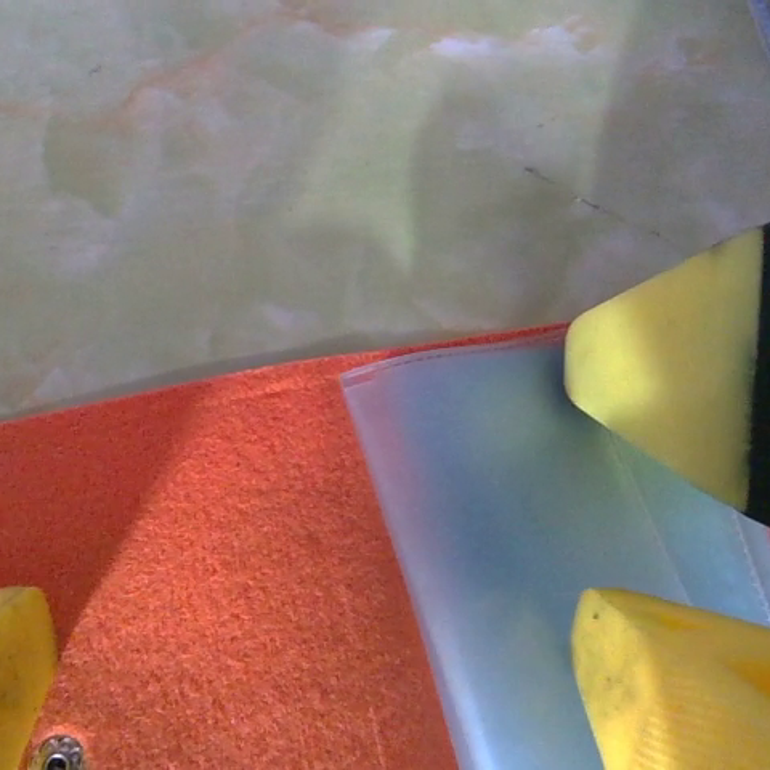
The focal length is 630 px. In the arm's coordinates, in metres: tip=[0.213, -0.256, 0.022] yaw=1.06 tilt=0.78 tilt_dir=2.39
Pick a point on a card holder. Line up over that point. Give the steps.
Card holder: pixel (206, 546)
Going straight down, the gripper lands at: (295, 577)
Offset right in the image ≈ -0.015 m
Offset up in the image ≈ 0.005 m
Image right, in the arm's axes = (cos(yaw), sin(yaw)) = (cos(1.06), sin(1.06)) = (0.489, 0.872)
Image up, in the arm's axes = (-sin(yaw), cos(yaw)) = (-0.872, 0.489)
Move = offset right × image right + offset up × image up = -0.015 × (0.489, 0.872) + 0.005 × (-0.872, 0.489) = (-0.012, -0.011) m
Goal = tip + move = (0.213, -0.256) + (-0.012, -0.011) = (0.201, -0.267) m
Length of the move = √((-0.012)² + (-0.011)²) = 0.016 m
Lined up before moving (within 0.02 m)? 0.016 < 0.02, so yes
